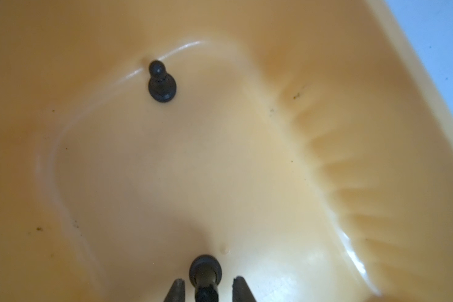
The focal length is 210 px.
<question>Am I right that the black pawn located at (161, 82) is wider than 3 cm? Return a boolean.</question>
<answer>False</answer>
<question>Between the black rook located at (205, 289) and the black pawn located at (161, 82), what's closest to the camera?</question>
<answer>It looks like the black rook is nearer.</answer>
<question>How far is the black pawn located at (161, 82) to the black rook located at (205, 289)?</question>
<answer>Around 99 mm.</answer>
